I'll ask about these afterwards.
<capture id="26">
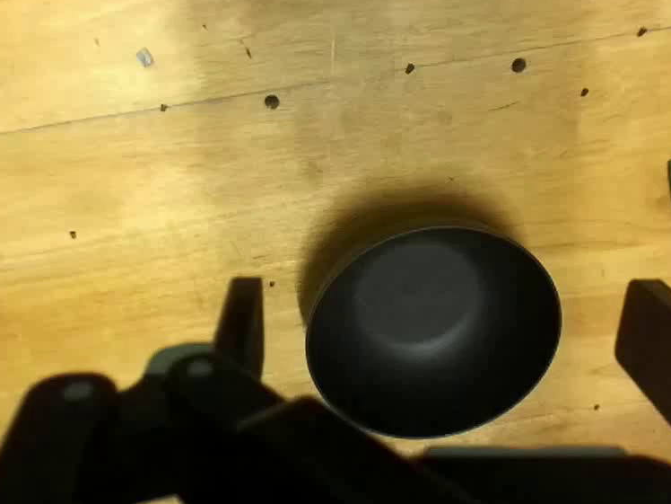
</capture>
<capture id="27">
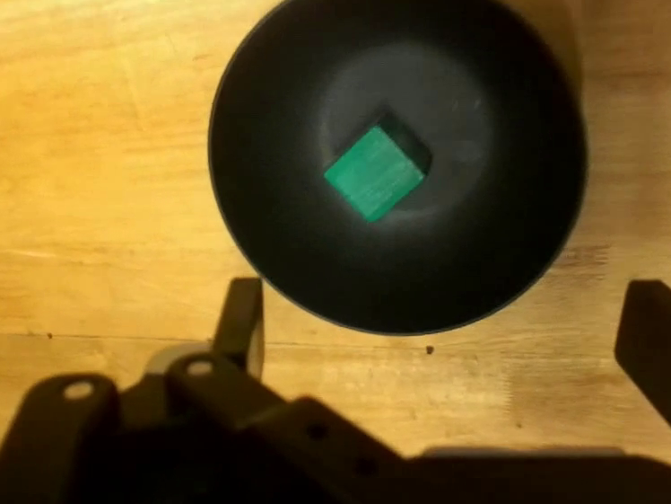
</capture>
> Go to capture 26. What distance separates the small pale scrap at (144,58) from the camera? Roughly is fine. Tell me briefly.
Its depth is about 405 millimeters.
